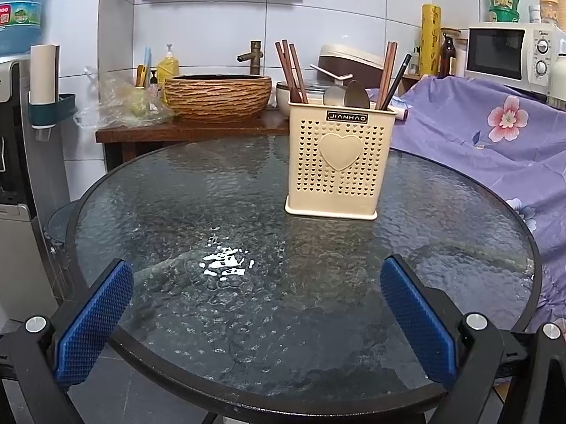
Q: Which is the far one, the woven basin or the cream perforated utensil holder?
A: The woven basin.
Q: Before I pick it up, is the cream perforated utensil holder wider than 300 mm?
A: No.
Q: In this picture, how far from the camera is the microwave?
A: Approx. 771 mm.
